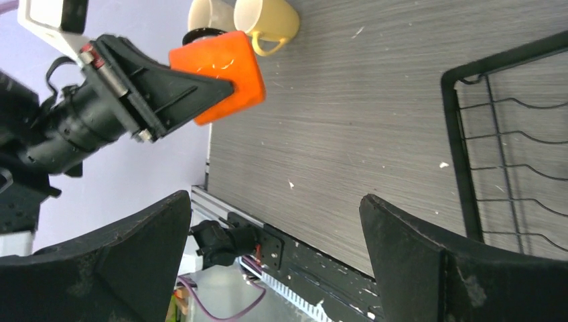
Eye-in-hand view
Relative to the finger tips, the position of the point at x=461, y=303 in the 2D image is lower.
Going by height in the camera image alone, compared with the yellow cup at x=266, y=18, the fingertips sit lower.
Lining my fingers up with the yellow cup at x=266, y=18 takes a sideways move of 0.7 inches left.
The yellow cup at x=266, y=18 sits 18.9 inches from the camera.
